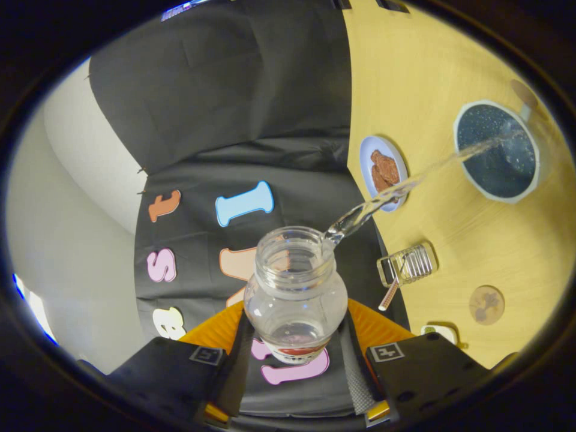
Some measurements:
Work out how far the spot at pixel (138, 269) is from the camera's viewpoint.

902 millimetres.

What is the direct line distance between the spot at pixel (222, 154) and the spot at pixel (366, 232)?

885 millimetres.

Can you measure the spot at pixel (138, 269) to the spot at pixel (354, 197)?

1275 millimetres.

